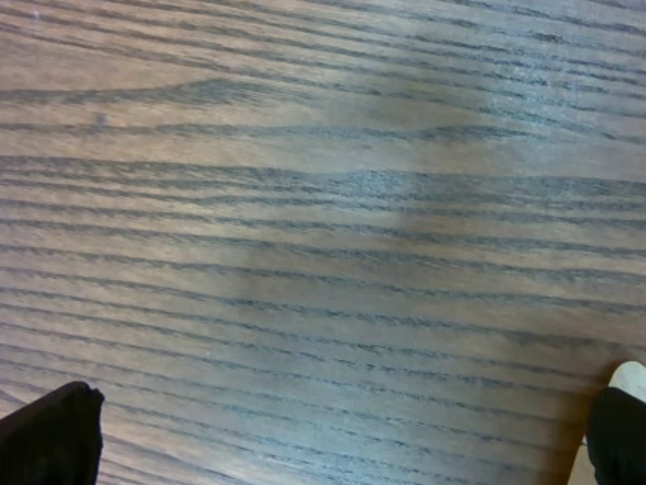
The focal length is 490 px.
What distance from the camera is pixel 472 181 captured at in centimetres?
13.5

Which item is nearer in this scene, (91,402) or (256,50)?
(91,402)

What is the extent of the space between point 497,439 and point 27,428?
0.410ft

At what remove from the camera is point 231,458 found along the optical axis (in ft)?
0.556

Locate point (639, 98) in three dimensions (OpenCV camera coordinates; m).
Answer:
(0.083, -0.038, 0.121)

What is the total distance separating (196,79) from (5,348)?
0.394 ft

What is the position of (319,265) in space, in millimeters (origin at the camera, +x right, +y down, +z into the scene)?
(-1, 7, 149)

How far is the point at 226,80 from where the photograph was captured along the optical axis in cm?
14.5

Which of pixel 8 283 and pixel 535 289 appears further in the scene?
pixel 8 283

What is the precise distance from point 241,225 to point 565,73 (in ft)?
0.333

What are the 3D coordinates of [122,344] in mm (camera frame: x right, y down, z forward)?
(-67, 34, 170)

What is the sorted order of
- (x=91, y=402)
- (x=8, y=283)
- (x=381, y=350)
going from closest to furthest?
(x=91, y=402) → (x=381, y=350) → (x=8, y=283)

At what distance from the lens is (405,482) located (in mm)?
157

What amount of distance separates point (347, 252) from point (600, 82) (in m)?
0.083

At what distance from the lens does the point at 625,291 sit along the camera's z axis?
0.131 metres

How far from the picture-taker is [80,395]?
89 millimetres

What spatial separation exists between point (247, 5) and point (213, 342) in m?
0.104

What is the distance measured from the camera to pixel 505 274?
0.450 ft

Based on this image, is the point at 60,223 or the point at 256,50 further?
the point at 60,223

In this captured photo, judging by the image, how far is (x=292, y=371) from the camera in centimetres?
15.8

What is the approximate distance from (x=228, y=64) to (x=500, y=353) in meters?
0.117

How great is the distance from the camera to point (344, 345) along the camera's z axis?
0.152 m

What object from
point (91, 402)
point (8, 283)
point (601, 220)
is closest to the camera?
point (91, 402)
